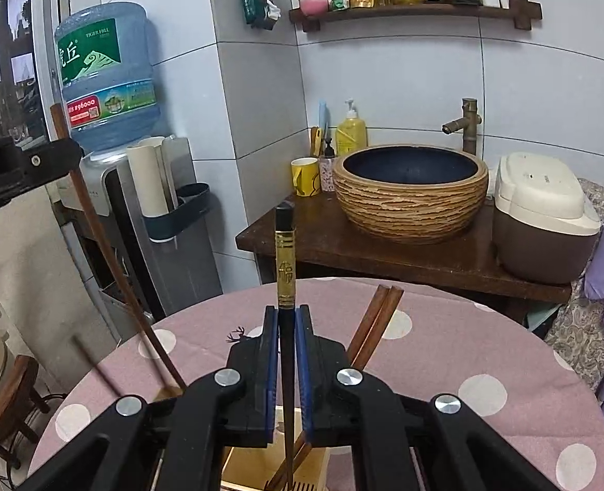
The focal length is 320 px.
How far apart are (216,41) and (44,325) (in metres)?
0.958

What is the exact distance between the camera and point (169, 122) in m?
0.793

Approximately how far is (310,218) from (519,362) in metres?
0.612

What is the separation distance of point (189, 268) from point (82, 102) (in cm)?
55.3

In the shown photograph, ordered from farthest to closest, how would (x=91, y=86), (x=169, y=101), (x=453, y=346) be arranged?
1. (x=169, y=101)
2. (x=91, y=86)
3. (x=453, y=346)

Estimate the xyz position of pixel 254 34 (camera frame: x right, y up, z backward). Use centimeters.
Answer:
(-12.0, 56.5, -71.5)

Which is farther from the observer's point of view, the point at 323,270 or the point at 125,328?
the point at 125,328

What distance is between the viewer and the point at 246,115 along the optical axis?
75.8cm

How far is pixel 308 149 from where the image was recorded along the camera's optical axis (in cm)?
105.9

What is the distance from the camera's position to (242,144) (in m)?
0.768

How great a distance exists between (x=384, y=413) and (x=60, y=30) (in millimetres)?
910

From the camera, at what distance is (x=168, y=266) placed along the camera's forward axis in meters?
0.812

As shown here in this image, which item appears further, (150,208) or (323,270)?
(323,270)

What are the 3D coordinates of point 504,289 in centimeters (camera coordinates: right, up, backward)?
(38.9, -8.7, -51.9)

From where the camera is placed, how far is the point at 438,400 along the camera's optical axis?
0.068 m

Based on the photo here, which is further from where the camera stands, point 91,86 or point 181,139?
point 181,139

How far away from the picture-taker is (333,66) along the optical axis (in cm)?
89.8

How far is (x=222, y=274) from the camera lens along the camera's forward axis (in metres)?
1.007

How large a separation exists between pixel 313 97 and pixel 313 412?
1.056m

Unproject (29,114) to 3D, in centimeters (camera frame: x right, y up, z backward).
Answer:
(-84.5, 40.2, -65.6)

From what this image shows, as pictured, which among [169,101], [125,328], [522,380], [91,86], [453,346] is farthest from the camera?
[125,328]

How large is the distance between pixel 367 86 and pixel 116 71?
71.5 cm

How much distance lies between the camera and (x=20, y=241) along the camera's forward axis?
2.135 ft
